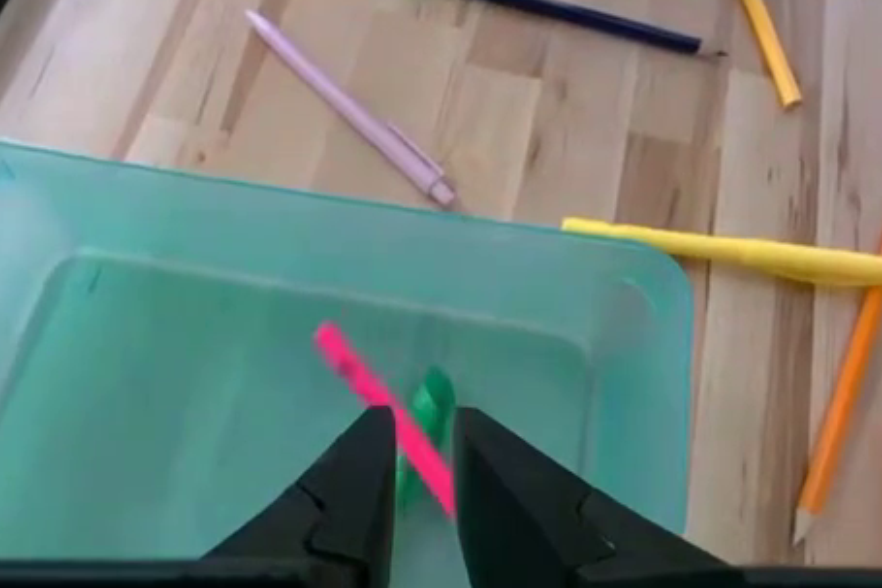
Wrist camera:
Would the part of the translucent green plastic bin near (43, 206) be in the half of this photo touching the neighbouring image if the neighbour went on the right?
no
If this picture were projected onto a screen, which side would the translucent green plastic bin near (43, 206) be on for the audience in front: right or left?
left
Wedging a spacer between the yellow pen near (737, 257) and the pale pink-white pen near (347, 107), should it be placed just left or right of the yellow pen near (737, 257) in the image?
left
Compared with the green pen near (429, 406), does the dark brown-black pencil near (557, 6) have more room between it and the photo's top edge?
no
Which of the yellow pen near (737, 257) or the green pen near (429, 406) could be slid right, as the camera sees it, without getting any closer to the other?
the yellow pen
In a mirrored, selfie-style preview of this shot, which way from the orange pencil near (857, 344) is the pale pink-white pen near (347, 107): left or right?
right
